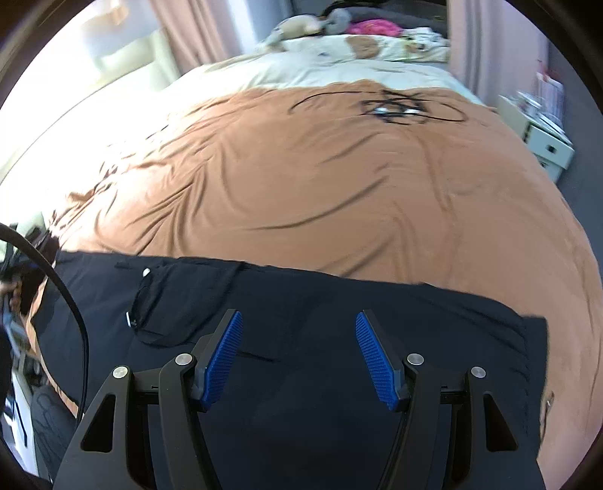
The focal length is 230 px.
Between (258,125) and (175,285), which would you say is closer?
(175,285)

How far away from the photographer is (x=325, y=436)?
17.6 centimetres

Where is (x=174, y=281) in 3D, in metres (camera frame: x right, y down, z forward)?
(-0.162, 0.034, 0.284)

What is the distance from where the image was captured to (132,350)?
23.6 cm

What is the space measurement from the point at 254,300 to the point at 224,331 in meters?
0.162

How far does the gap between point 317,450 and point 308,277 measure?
184 millimetres

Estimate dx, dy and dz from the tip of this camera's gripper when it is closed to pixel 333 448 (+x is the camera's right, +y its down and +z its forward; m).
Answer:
(0.032, 0.146, 0.041)

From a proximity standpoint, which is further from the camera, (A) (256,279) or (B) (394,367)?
(A) (256,279)

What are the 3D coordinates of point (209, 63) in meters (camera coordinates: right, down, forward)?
(-0.581, -1.262, 1.110)

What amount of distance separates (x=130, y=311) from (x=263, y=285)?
0.658 feet

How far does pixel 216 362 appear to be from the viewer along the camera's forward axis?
78 millimetres

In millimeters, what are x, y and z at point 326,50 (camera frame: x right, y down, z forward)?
(164, -1171, 985)

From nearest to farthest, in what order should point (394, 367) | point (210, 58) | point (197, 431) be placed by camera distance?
point (197, 431), point (394, 367), point (210, 58)

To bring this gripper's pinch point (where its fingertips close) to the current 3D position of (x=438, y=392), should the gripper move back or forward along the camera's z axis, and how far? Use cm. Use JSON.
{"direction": "back", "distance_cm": 7.7}

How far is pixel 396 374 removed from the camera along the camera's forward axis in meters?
0.065

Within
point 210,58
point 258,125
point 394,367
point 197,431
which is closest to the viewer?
point 197,431

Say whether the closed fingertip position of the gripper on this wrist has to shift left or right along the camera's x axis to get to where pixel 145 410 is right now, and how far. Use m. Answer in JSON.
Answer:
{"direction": "left", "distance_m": 0.056}

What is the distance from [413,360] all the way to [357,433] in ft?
0.558

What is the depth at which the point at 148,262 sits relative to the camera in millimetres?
314

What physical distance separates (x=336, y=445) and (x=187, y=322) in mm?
209

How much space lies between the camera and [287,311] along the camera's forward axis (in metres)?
0.243

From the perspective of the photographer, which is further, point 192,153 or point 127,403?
point 192,153

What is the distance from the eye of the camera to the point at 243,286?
0.264 meters

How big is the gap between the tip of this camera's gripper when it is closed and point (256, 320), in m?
0.125

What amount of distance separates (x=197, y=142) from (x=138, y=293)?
471 millimetres

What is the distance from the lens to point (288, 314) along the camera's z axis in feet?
0.795

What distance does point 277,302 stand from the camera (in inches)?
9.80
